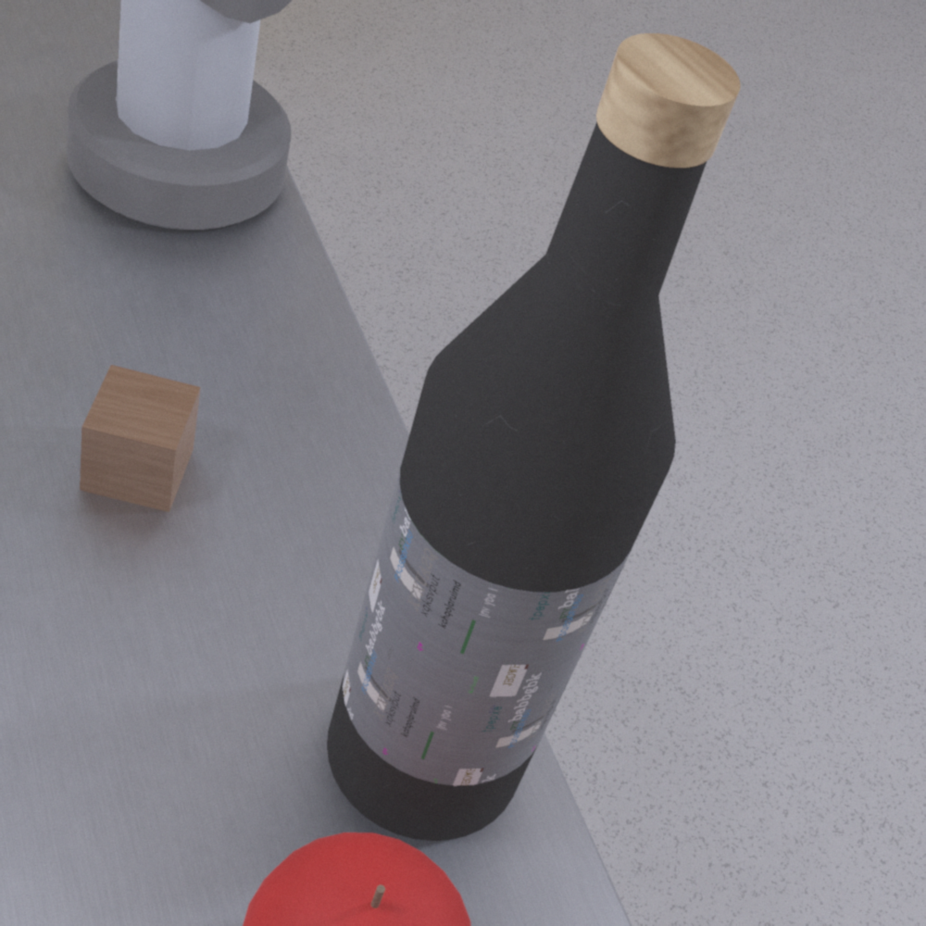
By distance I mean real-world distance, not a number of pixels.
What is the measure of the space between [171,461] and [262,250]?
18.7cm

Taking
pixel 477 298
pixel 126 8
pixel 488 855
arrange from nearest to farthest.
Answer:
pixel 488 855 < pixel 126 8 < pixel 477 298

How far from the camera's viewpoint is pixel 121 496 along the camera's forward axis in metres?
0.591

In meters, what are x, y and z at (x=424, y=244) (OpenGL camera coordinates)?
(-0.050, 0.283, -1.828)

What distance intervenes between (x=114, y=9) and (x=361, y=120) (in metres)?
1.165

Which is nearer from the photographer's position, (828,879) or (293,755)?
(293,755)

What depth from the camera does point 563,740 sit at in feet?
4.435

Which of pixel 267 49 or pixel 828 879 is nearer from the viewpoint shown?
pixel 828 879

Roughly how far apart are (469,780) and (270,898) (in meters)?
0.086

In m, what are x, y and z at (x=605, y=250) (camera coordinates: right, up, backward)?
(0.035, 0.053, -0.349)

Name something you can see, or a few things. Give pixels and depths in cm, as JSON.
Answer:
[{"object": "cube", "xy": [138, 438], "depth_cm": 56.6}]

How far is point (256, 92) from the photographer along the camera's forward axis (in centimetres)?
75.6

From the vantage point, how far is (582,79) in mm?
2200

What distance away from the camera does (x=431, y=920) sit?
1.394 ft

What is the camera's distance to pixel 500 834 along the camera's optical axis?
1.719ft

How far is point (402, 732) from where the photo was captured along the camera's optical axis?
1.551ft

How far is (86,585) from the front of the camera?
559 millimetres

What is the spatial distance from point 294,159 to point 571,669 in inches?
60.12
